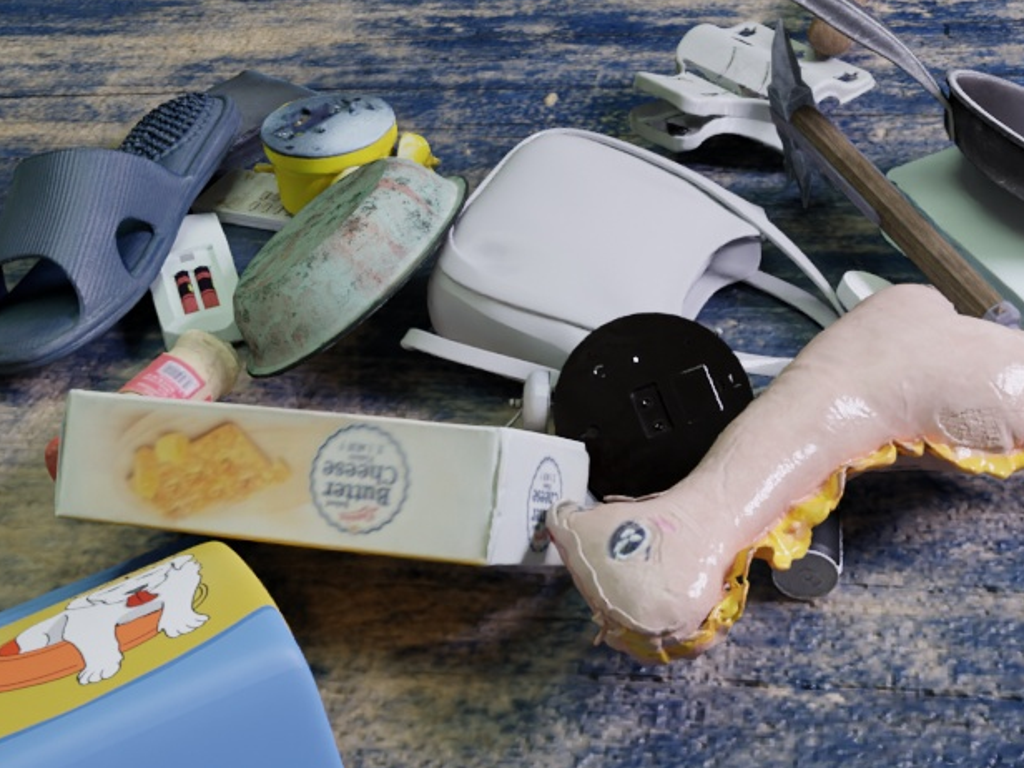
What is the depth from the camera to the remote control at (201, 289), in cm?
90.3
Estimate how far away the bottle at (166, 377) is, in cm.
78.1
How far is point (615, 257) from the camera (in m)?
0.779
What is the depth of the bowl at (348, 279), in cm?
82.6
